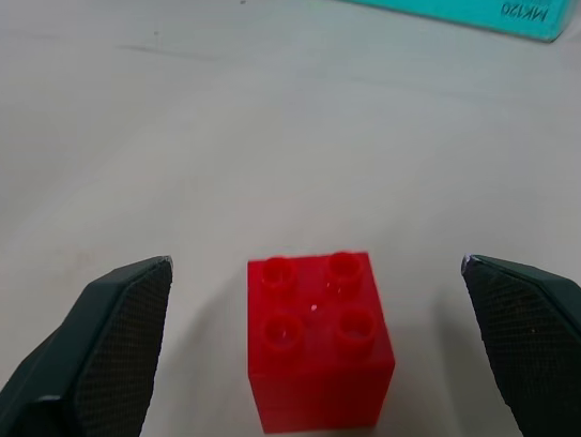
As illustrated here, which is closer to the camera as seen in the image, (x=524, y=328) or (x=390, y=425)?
(x=524, y=328)

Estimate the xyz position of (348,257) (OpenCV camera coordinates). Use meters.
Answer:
(0.013, 0.009, 0.098)

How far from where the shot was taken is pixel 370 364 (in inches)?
3.27

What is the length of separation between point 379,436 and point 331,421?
13mm

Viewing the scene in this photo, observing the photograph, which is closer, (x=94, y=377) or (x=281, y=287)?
(x=94, y=377)

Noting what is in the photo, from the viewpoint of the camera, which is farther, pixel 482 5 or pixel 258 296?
pixel 482 5

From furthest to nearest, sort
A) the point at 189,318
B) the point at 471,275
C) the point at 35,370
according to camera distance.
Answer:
1. the point at 189,318
2. the point at 471,275
3. the point at 35,370

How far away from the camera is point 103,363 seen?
0.062 m

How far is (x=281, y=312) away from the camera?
0.302ft

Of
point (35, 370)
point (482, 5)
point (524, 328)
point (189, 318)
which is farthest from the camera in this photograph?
point (482, 5)

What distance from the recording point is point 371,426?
0.341ft

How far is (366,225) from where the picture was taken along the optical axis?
0.149 m

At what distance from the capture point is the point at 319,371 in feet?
0.274

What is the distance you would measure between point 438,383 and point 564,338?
0.150 feet

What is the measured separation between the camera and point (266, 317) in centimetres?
9.1

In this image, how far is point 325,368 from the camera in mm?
84

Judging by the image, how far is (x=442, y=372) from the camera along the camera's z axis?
107 millimetres

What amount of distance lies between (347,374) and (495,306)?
0.034 meters

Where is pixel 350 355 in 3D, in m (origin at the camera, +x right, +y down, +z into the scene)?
(0.012, 0.027, 0.084)

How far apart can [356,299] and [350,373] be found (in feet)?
0.054

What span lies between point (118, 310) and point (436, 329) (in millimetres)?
80

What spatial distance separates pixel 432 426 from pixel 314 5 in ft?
0.907

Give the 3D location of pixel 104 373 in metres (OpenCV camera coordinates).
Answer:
(-0.028, 0.023, 0.062)
